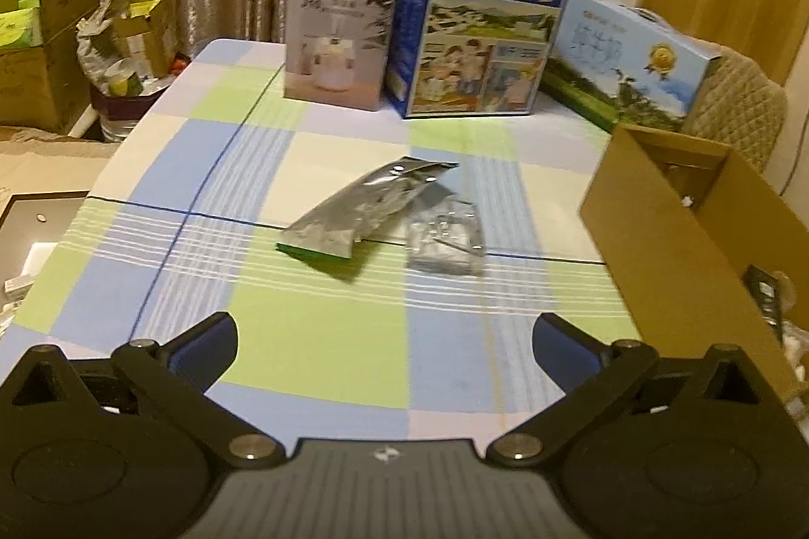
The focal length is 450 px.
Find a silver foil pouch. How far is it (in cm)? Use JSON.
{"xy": [352, 212], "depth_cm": 39.1}
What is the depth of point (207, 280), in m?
0.369
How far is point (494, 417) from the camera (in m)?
0.308
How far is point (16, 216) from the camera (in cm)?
59.2
